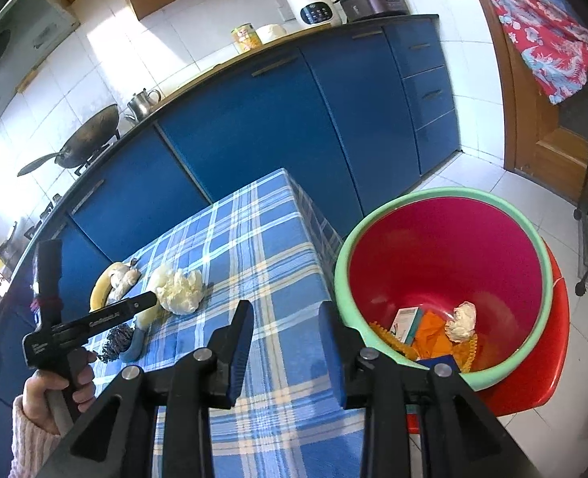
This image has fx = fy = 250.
(1) how far away is point (125, 245) from the camera in this shot
[A] 62.5 cm [B] 19.8 cm [C] 35.2 cm
Solution: [A]
(2) Depth of point (88, 352) from the viewer?
[A] 76.7 cm [B] 166.1 cm [C] 35.5 cm [D] 16.4 cm
Solution: [D]
(3) Check whether the distance from the camera to point (184, 339) is below 52 cm.
[A] No [B] Yes
Solution: [B]
(4) What is the Euclidean distance between point (275, 377) and point (405, 205)?
[A] 25.2 cm [B] 84.3 cm [C] 46.1 cm [D] 154.0 cm
Solution: [A]
(5) What's the length of the vector from point (88, 352) to point (184, 339)?
[A] 11.6 cm [B] 45.4 cm [C] 23.0 cm [D] 89.9 cm
Solution: [A]
